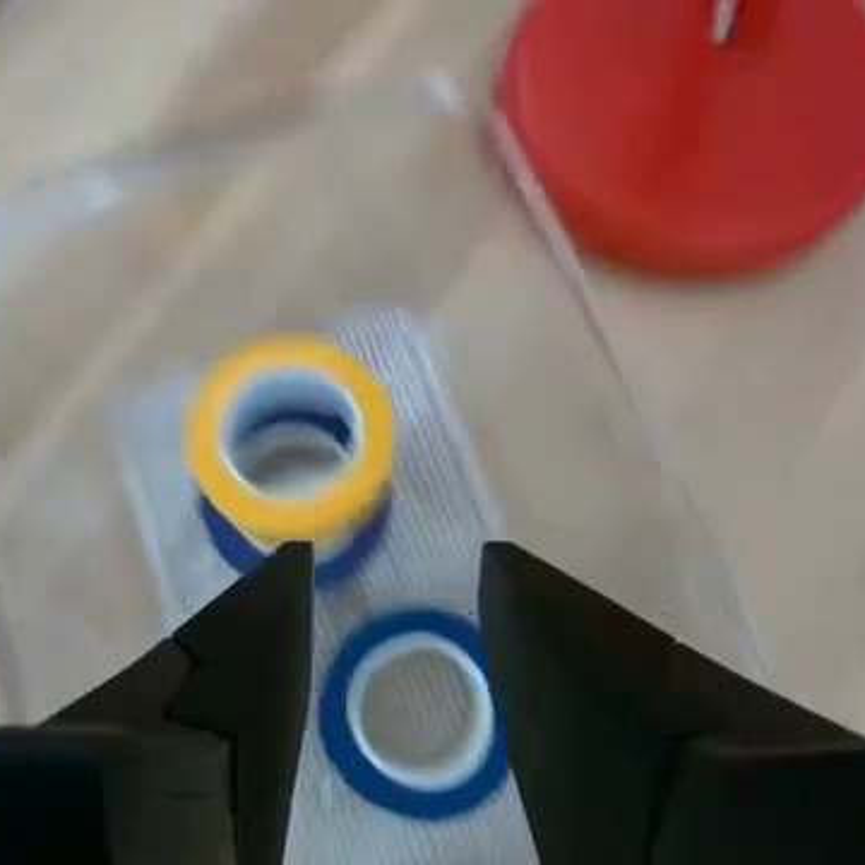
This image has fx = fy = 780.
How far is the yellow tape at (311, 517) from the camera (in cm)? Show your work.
Actual span ≈ 6.2 cm
Opposite edges: (186, 439), (392, 439)
Span in pixels = 392 - 186 = 206 px
Depth = focal length × actual span / span in pixels = 780 × 6.2 / 206 = 23.5 cm
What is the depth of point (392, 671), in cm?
26.6
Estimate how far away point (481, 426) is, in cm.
28.8
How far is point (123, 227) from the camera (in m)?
0.312
